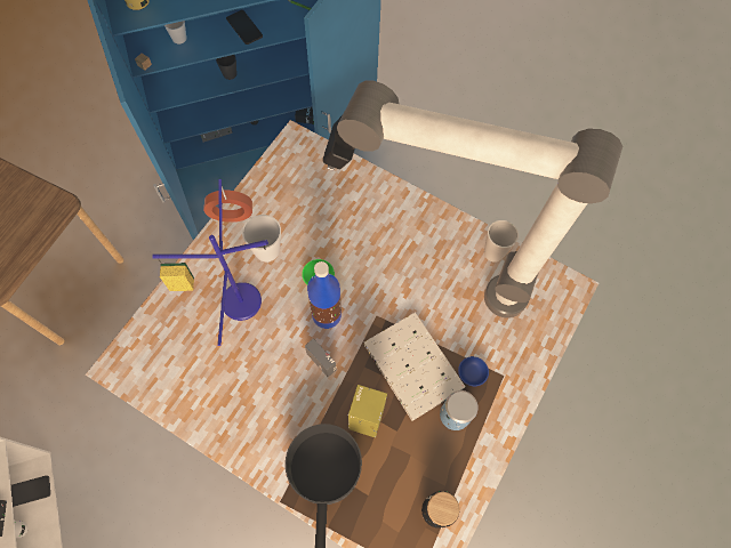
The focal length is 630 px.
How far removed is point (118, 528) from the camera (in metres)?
2.13

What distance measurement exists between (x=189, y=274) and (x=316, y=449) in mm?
506

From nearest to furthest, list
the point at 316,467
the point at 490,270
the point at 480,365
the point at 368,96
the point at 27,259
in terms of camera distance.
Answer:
the point at 368,96
the point at 316,467
the point at 480,365
the point at 490,270
the point at 27,259

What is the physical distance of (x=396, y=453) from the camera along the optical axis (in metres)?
1.50

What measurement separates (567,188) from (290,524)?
1577mm

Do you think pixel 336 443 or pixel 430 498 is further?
pixel 336 443

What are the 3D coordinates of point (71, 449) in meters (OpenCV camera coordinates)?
(-1.038, 0.619, 2.226)

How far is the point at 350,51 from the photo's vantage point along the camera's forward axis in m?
2.15

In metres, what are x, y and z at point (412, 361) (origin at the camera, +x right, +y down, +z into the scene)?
(0.117, 0.216, 1.562)

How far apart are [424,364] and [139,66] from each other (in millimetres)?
1439

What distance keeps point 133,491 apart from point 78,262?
3.050 ft

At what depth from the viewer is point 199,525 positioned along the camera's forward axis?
2.13 m

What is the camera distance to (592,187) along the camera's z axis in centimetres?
104.6

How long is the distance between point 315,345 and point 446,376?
32.8 cm

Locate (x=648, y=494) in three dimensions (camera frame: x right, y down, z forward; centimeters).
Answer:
(98.5, 77.0, 219.8)

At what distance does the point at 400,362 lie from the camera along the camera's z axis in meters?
1.56

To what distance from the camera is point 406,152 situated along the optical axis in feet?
8.98

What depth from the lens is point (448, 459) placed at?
149.2 cm

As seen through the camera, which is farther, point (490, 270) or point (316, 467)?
point (490, 270)

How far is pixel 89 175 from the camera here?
2666mm

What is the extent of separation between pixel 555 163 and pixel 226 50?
4.969 feet

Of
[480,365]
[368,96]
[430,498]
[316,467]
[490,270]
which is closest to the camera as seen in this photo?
[368,96]

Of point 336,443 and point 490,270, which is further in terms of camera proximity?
point 490,270
